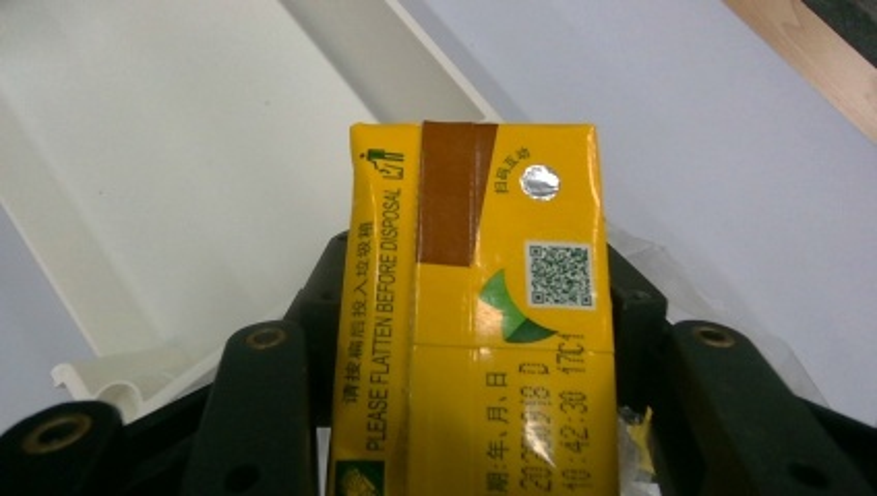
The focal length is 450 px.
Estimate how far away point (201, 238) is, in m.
0.252
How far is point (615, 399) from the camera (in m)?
0.070
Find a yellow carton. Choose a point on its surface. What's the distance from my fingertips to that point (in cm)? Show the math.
Where the fingertips would meet: pixel (473, 273), depth ≈ 11.2 cm
Yellow carton: pixel (491, 389), depth ≈ 7.1 cm
Ahead = object depth − fingertip depth = 7.1 − 11.2 = -4.1 cm
Right of the fingertips ≈ 0.0 cm
Down from the fingertips ≈ 1.6 cm
Total distance = √(ahead² + right² + down²) = √((-4.1)² + 0.0² + 1.6²) = 4.4 cm
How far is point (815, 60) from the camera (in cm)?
32.3
